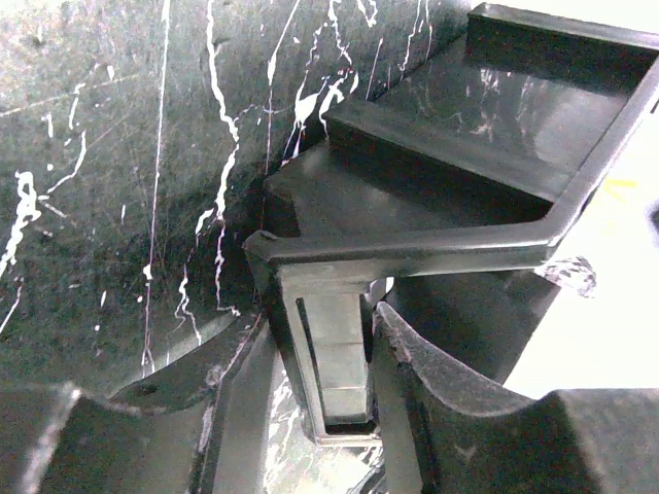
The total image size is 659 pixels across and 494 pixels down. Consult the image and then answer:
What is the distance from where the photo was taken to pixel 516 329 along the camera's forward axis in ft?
0.664

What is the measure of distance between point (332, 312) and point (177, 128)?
5.9 cm

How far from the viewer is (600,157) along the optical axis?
0.109 meters

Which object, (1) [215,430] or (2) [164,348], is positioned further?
(2) [164,348]

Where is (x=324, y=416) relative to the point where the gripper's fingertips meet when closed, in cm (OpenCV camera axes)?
(0.1, 4.0, 0.4)

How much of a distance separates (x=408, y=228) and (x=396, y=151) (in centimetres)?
2.9

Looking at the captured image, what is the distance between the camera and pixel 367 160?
131 mm

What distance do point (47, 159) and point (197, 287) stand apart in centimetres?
5.8

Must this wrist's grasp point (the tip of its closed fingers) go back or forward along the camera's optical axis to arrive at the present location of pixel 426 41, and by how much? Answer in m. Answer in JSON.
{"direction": "forward", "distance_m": 0.024}

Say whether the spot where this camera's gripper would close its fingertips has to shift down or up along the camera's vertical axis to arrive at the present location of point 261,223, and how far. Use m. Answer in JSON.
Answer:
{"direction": "up", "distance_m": 0.027}

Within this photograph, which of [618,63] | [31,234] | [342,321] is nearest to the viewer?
[31,234]

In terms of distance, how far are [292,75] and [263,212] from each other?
41 millimetres

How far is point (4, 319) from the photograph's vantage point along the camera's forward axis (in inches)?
3.65

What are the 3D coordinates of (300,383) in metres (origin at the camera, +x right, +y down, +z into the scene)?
(-0.009, 0.043, 0.140)

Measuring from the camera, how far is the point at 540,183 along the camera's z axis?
4.19 inches

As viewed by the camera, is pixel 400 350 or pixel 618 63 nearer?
pixel 400 350

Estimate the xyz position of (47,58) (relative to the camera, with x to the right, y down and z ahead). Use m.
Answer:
(-0.050, -0.034, 0.079)

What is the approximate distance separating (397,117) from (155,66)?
7.1cm

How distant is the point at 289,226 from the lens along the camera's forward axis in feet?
0.388

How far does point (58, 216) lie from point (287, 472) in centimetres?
21.9

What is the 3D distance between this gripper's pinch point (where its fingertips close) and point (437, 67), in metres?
0.096

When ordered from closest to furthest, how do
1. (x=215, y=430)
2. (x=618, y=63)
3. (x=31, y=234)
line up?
(x=215, y=430)
(x=31, y=234)
(x=618, y=63)

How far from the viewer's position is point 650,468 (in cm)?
3.0

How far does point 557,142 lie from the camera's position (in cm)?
11.9

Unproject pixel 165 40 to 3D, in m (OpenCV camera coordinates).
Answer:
(-0.035, -0.044, 0.094)

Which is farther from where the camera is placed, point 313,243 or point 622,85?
point 622,85

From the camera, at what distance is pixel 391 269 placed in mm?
100
